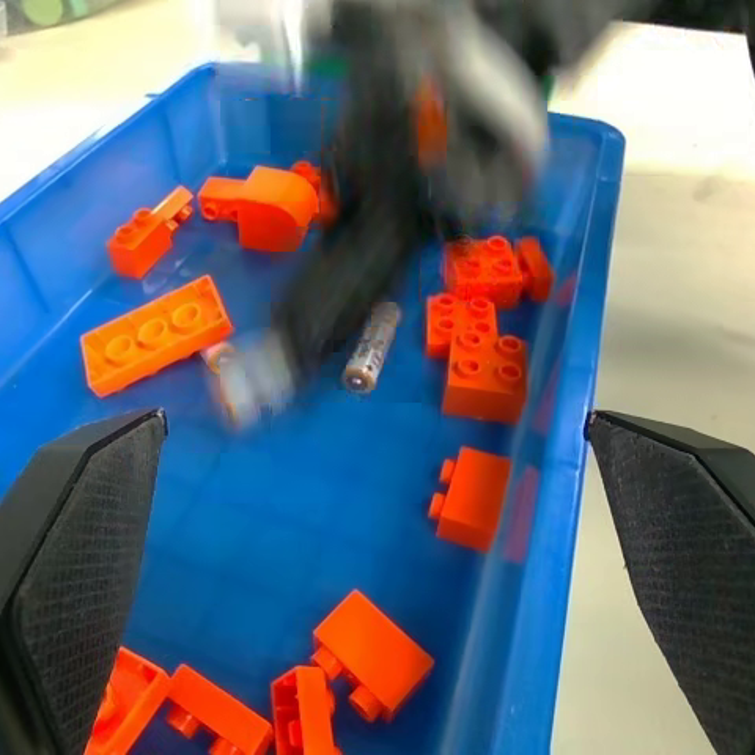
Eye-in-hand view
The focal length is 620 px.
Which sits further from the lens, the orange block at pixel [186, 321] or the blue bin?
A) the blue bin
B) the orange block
B) the orange block
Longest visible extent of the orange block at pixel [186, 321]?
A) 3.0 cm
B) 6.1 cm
B) 6.1 cm
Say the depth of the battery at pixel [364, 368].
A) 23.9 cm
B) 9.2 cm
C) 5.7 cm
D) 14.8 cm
A) 23.9 cm
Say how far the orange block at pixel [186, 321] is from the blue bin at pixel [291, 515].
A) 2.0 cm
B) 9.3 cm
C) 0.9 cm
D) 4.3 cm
B) 9.3 cm
